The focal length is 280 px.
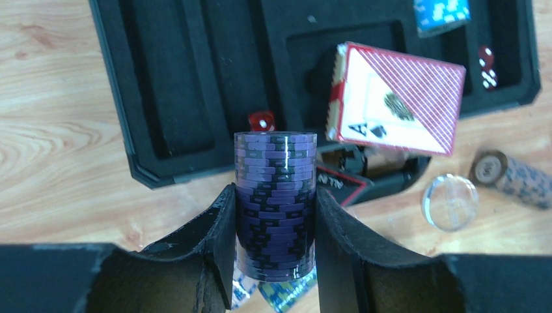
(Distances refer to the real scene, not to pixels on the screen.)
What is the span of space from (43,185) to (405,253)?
0.894 ft

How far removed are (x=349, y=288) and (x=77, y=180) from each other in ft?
0.80

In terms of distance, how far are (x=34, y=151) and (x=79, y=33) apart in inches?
3.98

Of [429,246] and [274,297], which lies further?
[429,246]

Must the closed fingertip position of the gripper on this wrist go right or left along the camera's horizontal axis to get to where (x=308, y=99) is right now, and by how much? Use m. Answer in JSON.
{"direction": "right", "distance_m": 0.022}

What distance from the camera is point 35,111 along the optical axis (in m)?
0.22

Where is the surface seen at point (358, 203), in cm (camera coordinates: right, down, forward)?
(6.9, 3.9, 25.1)

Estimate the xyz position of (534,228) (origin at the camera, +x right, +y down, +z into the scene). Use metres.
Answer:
(0.281, 0.077, 0.309)

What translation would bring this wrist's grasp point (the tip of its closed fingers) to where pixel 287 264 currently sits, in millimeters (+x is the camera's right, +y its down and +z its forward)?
(4, 29, -25)

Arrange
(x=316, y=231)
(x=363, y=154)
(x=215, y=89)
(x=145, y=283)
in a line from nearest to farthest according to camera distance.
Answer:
1. (x=145, y=283)
2. (x=316, y=231)
3. (x=215, y=89)
4. (x=363, y=154)

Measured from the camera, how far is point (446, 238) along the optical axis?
11.46 inches

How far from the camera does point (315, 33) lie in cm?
20.5

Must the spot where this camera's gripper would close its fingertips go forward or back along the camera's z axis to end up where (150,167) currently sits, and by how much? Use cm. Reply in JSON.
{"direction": "forward", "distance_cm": 4.0}

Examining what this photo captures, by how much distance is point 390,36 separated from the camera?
0.22 meters

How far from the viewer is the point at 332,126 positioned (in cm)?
18.9

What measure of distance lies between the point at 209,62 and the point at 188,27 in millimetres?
26

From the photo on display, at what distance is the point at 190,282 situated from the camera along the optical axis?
5.6 cm

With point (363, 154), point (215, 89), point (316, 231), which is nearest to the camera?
point (316, 231)

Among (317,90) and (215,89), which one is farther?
(317,90)

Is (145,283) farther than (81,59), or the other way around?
(81,59)

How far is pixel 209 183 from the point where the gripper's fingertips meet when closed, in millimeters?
116

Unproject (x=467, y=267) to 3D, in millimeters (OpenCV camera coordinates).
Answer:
(22, 13, 33)

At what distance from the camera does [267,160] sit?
0.12 meters

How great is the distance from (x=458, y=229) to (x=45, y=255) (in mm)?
337

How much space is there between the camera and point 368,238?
8.2cm

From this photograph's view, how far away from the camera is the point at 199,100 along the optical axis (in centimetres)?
21.0

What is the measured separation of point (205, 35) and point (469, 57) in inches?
8.04
